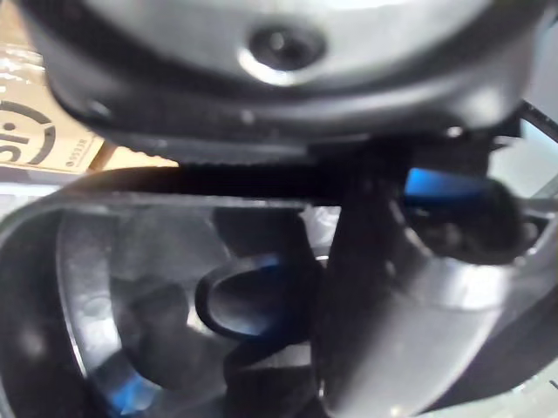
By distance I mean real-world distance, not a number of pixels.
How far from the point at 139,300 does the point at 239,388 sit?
67mm

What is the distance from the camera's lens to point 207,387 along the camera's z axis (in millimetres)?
140

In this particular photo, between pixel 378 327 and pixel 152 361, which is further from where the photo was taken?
pixel 152 361

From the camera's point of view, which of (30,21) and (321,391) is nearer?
(30,21)

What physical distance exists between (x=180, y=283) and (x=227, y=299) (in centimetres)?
2.2

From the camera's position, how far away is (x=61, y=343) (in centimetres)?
10.5

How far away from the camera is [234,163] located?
63 millimetres

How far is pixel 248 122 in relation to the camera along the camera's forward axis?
0.049 m

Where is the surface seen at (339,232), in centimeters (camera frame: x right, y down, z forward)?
(1.2, 0.3, 6.5)

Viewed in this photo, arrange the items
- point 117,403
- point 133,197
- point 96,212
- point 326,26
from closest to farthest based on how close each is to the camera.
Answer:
point 326,26 < point 133,197 < point 96,212 < point 117,403

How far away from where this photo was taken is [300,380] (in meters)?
0.128

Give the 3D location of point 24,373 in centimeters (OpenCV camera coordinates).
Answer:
(-9.3, 5.2, 8.8)

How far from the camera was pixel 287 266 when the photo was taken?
11.2 cm

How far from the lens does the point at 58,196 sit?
7.0cm

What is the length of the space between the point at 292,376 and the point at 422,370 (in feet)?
0.295

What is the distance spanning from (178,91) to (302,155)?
0.086 ft

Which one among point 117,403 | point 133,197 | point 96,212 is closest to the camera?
point 133,197

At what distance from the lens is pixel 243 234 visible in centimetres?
10.4

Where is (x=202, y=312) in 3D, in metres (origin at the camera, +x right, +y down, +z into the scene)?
(-0.043, 0.043, 0.126)

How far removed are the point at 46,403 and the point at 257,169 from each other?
120 mm

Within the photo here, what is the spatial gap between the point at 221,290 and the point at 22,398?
7.5 centimetres

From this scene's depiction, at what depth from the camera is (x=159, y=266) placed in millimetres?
112

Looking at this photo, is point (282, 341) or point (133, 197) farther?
point (282, 341)
